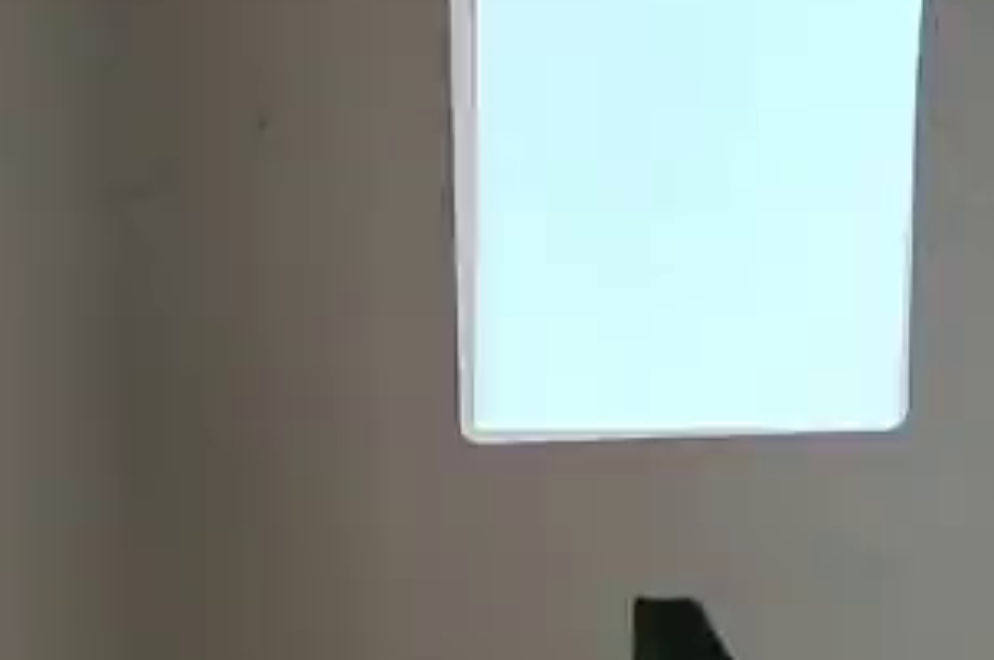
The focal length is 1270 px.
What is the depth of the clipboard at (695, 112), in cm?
60.9
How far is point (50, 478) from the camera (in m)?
0.638
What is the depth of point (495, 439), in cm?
63.2
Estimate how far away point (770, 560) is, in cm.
63.9
